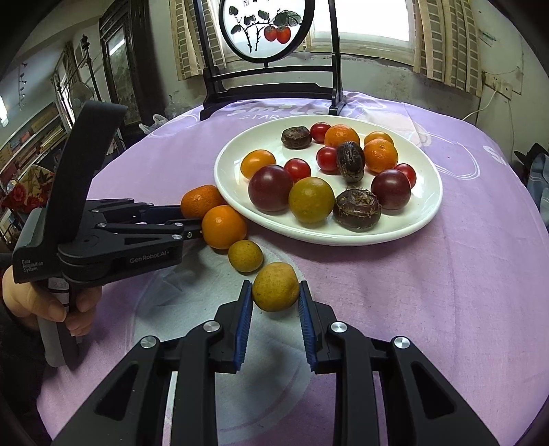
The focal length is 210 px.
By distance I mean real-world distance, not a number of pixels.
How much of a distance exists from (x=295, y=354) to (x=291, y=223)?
10.7cm

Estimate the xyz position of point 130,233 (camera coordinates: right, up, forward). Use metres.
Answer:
(-0.099, 0.000, 0.120)

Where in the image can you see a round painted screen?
(268, 31)

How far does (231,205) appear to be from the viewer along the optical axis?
0.168 meters

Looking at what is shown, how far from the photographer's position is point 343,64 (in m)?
0.739

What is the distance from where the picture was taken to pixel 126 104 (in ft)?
3.732

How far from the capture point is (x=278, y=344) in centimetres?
12.6

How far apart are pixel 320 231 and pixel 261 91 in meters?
0.456

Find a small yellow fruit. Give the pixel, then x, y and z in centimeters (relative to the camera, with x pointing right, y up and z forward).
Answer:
(275,286), at (0.0, -2.8, 11.0)

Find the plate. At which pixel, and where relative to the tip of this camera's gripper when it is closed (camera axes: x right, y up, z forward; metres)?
(425, 205), offset (0.141, 0.063, 0.034)

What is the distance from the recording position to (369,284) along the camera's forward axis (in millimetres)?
144

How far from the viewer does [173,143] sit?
37.4cm

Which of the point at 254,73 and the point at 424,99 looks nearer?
the point at 254,73

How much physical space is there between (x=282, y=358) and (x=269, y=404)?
33 mm

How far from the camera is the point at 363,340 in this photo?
67 mm

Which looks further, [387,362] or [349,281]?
[349,281]

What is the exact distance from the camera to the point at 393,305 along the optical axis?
0.130m

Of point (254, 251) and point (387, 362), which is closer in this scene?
point (387, 362)

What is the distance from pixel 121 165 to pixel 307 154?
1.301ft

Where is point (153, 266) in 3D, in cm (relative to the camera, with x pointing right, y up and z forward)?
(-7.6, -2.0, 11.5)
